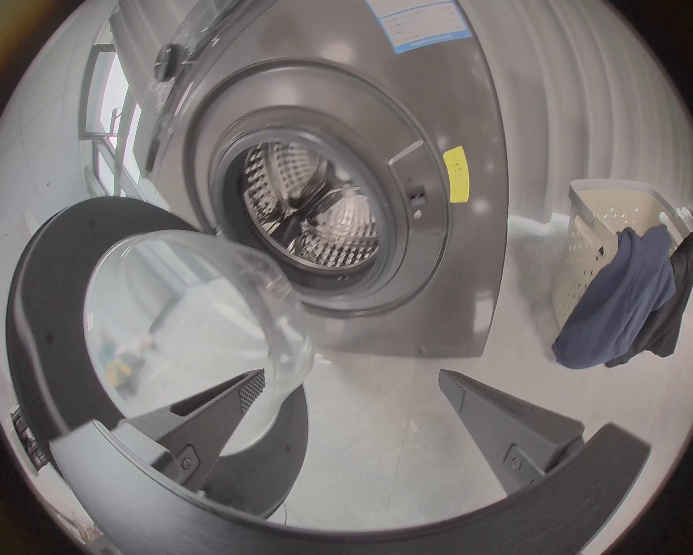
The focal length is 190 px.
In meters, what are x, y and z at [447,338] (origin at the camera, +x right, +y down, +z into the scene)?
(0.213, 0.128, 0.360)

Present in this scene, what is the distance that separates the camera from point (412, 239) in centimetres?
22.6

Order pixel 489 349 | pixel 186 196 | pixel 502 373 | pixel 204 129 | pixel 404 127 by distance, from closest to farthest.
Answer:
pixel 404 127
pixel 204 129
pixel 186 196
pixel 502 373
pixel 489 349

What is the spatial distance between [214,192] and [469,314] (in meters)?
0.477

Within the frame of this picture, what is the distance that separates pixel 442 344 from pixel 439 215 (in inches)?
12.48

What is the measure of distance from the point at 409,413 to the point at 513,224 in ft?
2.750

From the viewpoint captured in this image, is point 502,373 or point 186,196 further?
point 502,373

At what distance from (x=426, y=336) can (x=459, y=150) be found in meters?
0.353

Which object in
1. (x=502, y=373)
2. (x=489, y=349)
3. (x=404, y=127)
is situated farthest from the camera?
(x=489, y=349)

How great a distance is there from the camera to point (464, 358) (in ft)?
1.413

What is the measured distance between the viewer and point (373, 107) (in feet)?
0.429

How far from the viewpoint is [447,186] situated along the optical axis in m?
0.162

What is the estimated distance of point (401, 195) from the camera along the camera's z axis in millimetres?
190

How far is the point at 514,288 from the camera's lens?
480 mm

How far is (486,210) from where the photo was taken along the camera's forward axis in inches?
6.36

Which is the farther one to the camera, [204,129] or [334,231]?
[334,231]

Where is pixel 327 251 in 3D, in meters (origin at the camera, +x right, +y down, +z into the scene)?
(-0.048, -0.065, 0.479)

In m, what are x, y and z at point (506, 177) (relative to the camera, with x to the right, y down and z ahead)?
(0.151, -0.094, 0.131)

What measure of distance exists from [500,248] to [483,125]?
138 millimetres

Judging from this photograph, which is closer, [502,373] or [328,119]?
[328,119]

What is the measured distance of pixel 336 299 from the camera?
0.379 meters

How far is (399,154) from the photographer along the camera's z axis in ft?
0.518

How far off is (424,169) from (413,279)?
0.520ft
